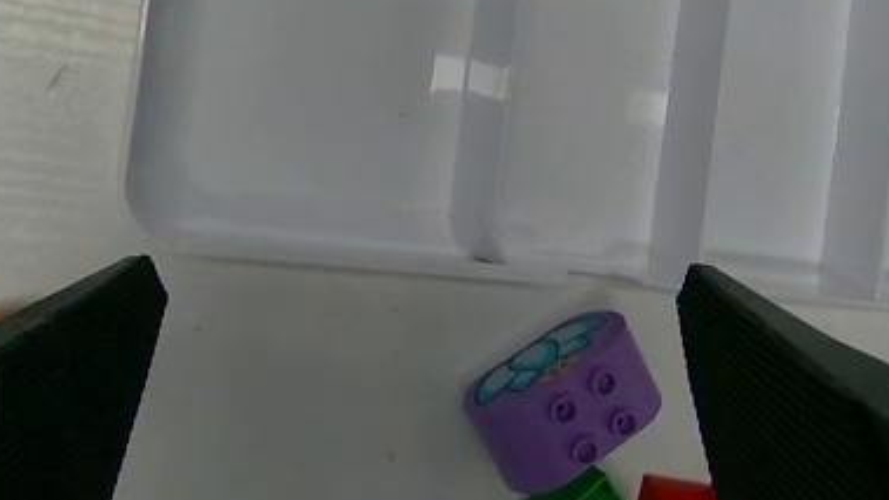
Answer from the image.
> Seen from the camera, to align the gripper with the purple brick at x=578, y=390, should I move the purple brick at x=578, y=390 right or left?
Left.
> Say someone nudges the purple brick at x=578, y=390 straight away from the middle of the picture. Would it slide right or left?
Right.
